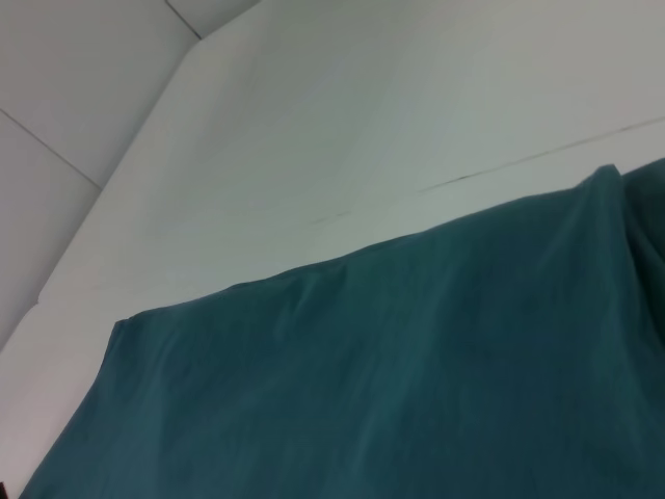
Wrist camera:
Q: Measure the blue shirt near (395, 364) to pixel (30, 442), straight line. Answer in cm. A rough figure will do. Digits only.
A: 46
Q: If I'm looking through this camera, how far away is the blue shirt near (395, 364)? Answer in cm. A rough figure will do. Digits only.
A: 38
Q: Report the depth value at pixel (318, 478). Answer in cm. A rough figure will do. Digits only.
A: 37
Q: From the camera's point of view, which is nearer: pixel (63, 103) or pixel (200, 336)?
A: pixel (200, 336)
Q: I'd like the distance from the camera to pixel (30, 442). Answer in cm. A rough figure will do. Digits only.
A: 65
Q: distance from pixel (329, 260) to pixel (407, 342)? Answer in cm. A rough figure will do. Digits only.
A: 13
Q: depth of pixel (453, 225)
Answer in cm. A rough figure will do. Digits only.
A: 43
